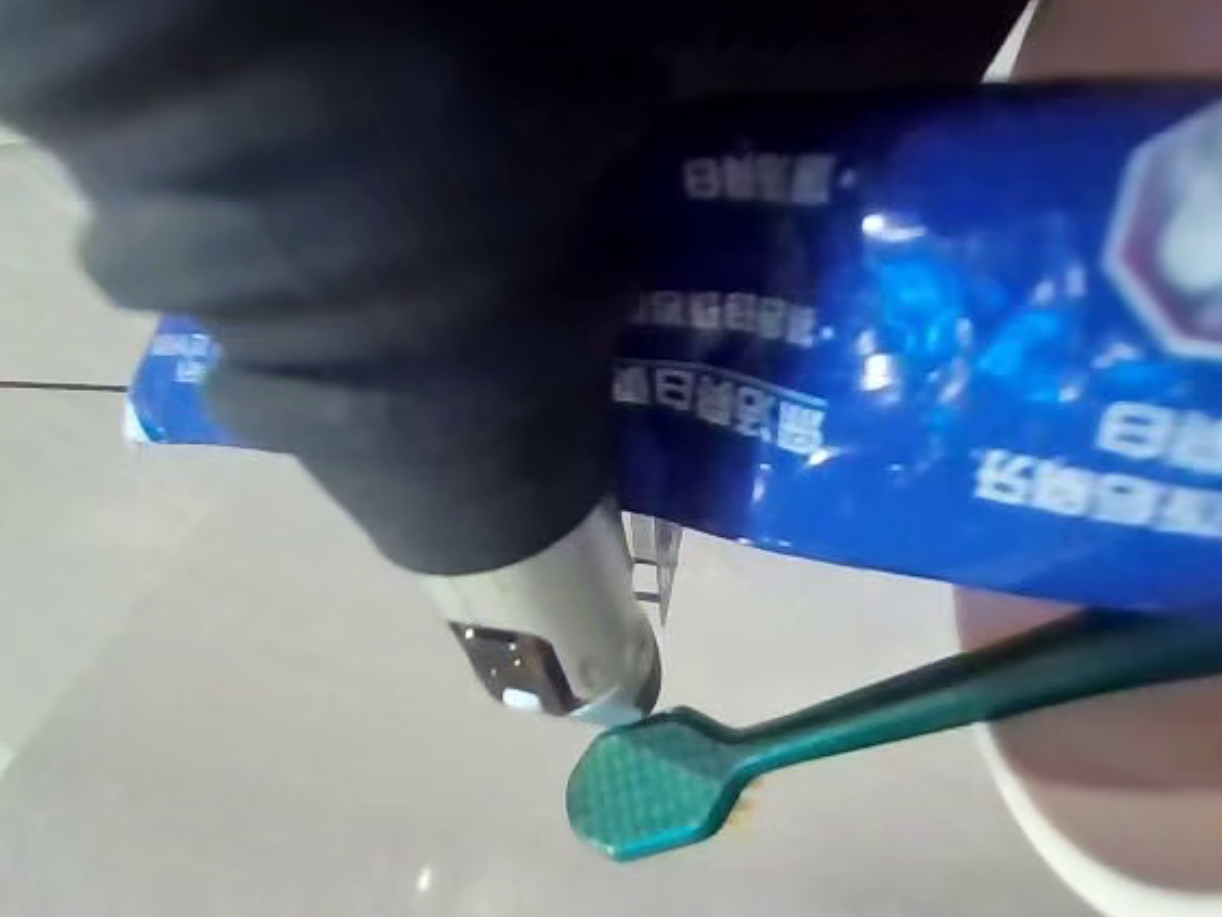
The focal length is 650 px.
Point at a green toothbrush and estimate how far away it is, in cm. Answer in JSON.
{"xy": [651, 785], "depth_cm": 10.6}
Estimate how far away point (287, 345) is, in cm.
5.6
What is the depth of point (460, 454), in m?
0.063
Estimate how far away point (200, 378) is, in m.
0.103
